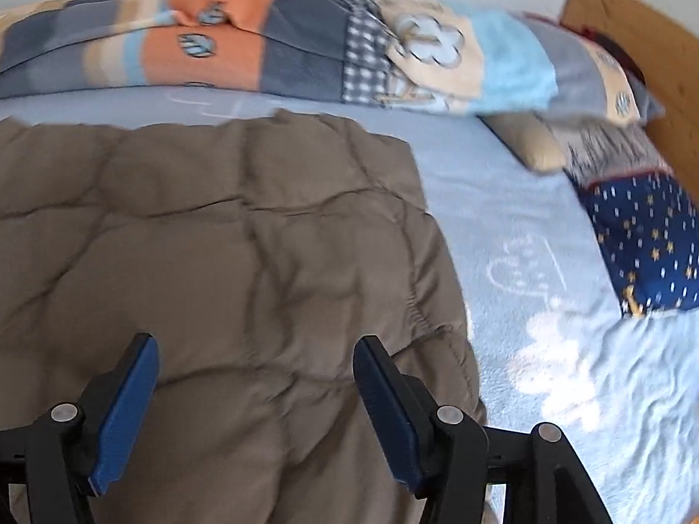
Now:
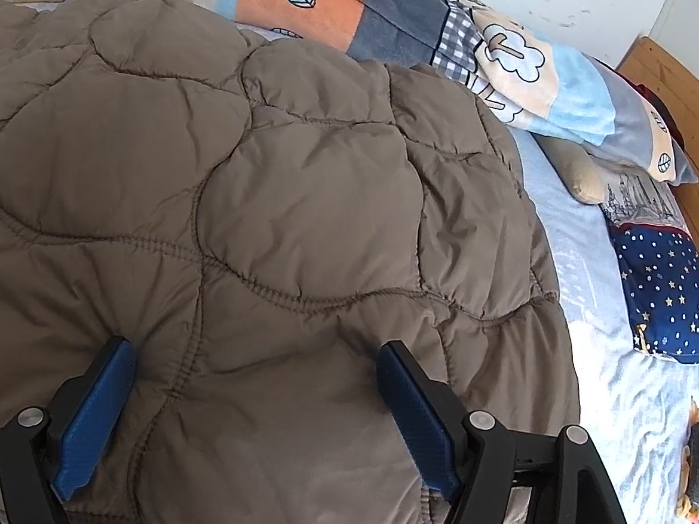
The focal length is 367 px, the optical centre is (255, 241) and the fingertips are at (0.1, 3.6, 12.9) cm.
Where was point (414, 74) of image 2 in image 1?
[266, 129]
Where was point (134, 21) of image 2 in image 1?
[9, 167]
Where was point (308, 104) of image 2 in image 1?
[145, 202]
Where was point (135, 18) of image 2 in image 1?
[10, 163]
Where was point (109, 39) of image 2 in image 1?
out of view
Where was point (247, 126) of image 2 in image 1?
[88, 237]
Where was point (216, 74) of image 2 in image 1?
[72, 193]
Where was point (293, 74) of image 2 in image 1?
[131, 178]
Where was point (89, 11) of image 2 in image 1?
out of view
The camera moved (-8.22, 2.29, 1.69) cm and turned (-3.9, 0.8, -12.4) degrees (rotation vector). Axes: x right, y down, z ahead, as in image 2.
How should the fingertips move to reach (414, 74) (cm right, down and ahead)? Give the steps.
In image 1: (266, 129)
Lens distortion: too large to triangulate
Depth by eye ≈ 20.1 cm
Right of the camera ≈ 10.2 cm
Down from the camera ≈ -10.6 cm
Offset = (right, down, depth) - fingertips = (10.2, -10.6, 20.1) - (0.1, 3.6, 12.9) = (10.1, -14.2, 7.2) cm
Between the fingers? no
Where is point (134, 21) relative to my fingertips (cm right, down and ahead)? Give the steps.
In image 1: (9, 167)
Lens distortion: too large to triangulate
Depth by eye ≈ 17.3 cm
Right of the camera ≈ -6.9 cm
Down from the camera ≈ -12.5 cm
Offset = (right, down, depth) - fingertips = (-6.9, -12.5, 17.3) - (0.1, 3.6, 12.9) = (-7.0, -16.1, 4.4) cm
Between the fingers? no
